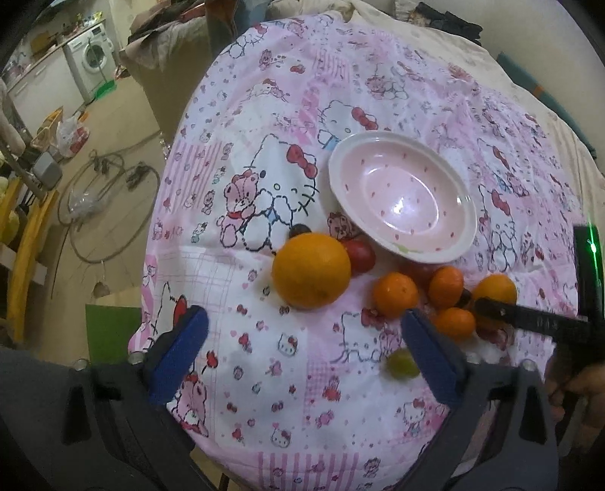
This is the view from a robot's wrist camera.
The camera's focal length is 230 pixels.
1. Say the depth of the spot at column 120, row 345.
About 352 millimetres
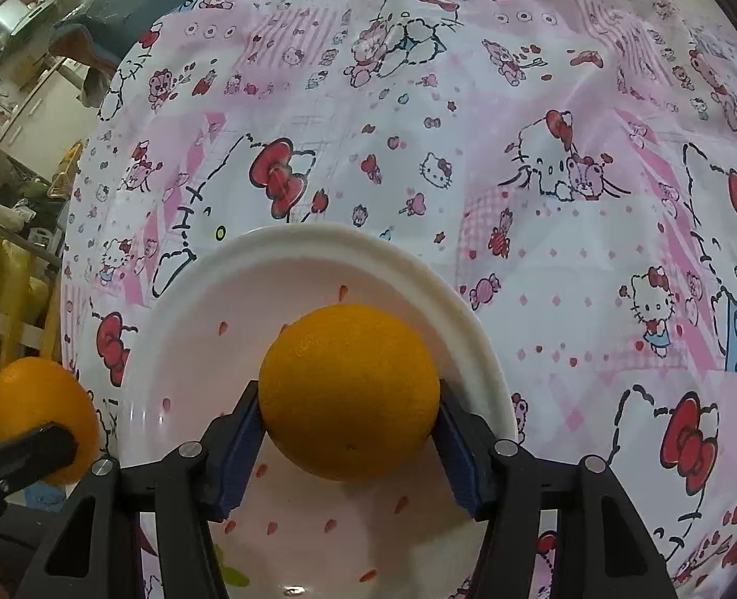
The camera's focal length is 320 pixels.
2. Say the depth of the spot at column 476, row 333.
About 110 millimetres
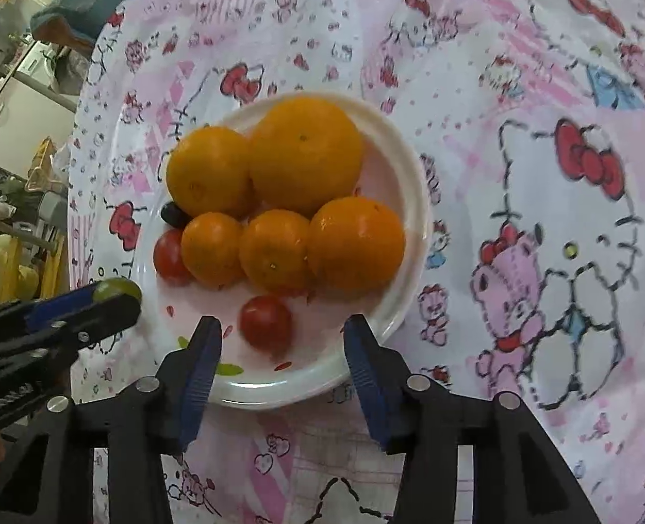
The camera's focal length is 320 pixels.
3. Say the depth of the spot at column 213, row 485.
About 156 millimetres
